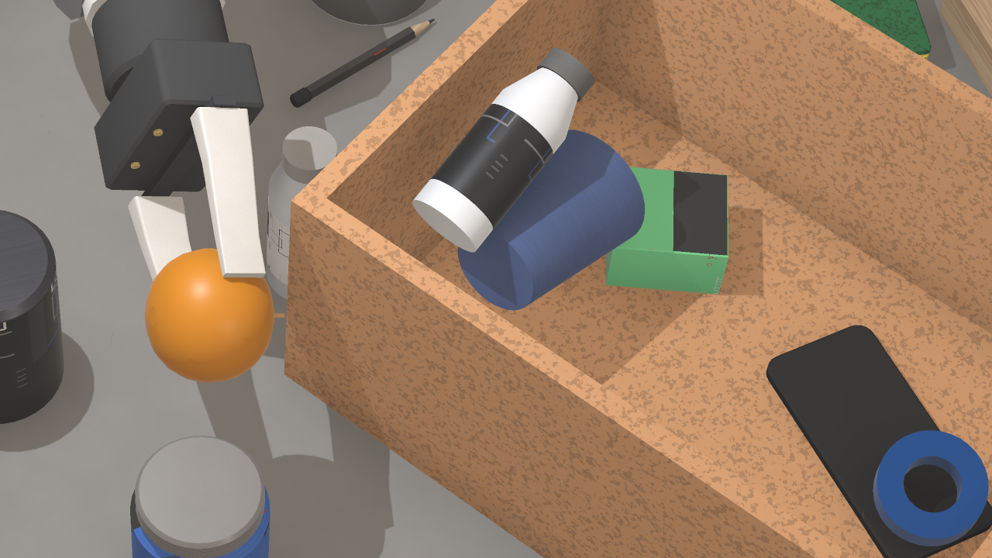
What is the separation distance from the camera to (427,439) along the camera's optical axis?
4.959 ft

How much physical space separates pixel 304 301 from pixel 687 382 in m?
0.237

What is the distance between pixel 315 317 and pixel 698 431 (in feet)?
0.766

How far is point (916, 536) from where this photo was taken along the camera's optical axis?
1.514 meters

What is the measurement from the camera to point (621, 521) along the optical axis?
1.435 meters

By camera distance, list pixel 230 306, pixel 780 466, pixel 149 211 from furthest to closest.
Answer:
pixel 780 466 > pixel 149 211 > pixel 230 306

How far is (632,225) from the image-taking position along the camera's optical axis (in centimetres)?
155.6

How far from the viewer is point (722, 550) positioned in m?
1.389

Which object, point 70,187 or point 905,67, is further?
point 70,187

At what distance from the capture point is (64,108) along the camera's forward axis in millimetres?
1662

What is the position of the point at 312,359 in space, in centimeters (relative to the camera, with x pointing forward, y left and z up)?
(153.5, 10.2, -4.5)

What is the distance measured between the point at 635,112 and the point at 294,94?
20.9 cm

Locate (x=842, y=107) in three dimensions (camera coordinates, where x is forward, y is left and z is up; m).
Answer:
(1.571, -0.197, 0.098)

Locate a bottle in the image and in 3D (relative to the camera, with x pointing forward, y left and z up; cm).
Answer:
[504,151], at (148.2, -0.4, 6.8)

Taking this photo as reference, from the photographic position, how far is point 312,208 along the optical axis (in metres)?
1.428

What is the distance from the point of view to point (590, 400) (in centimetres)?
137.7

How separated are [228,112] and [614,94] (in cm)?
36.7

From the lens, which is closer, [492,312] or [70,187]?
[492,312]

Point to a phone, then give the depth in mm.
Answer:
[862, 426], 1570 mm
